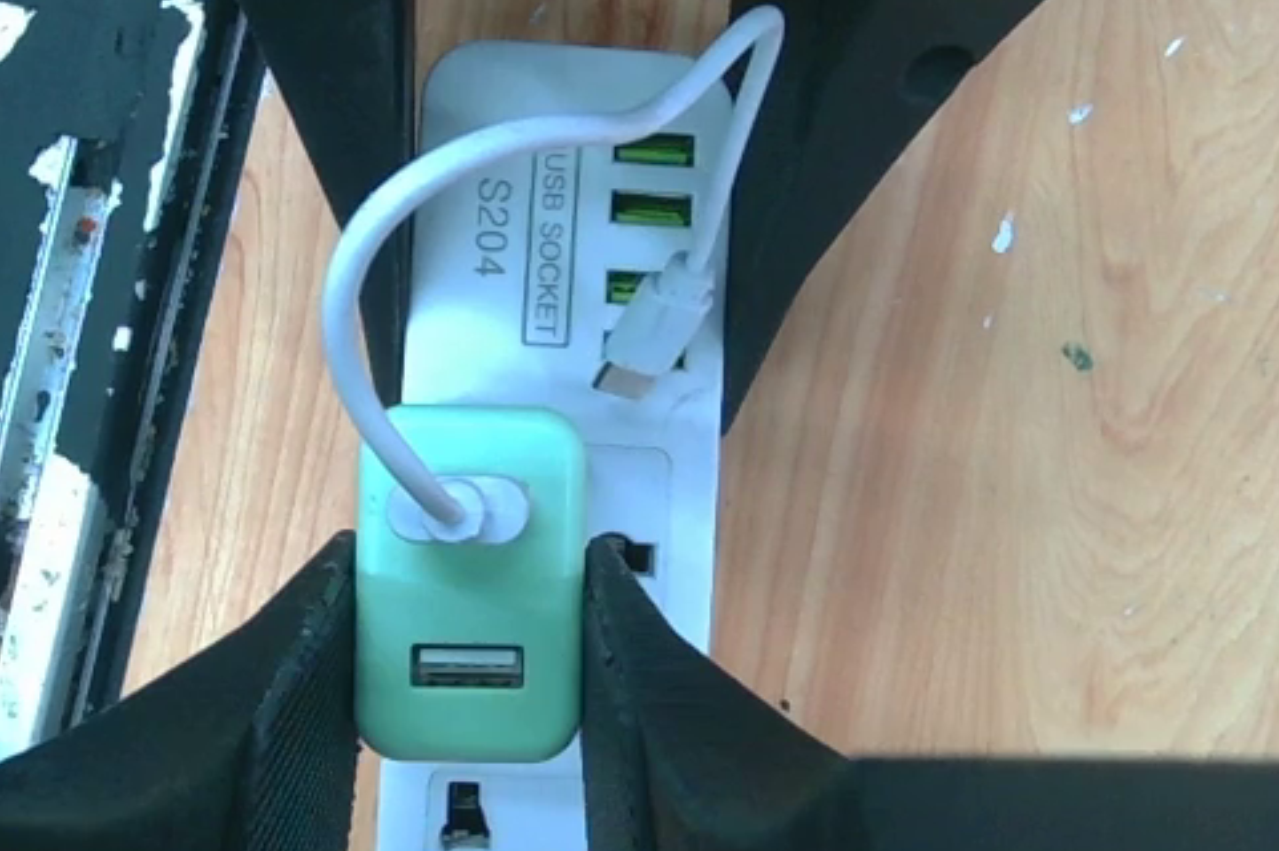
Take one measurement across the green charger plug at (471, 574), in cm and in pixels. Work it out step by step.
True size ~ 3.9 cm
Opposite edges: (471, 408), (471, 761)
Size in the image = 761 - 408 = 353 px
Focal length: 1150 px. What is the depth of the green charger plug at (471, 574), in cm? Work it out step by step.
Depth = focal length * true size / size in the image = 1150 * 3.9 / 353 = 12.7 cm
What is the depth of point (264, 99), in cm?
20.9
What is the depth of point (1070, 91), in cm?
20.5
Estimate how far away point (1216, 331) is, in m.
0.20
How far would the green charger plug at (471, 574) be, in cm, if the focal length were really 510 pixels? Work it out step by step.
Depth = focal length * true size / size in the image = 510 * 3.9 / 353 = 5.6 cm
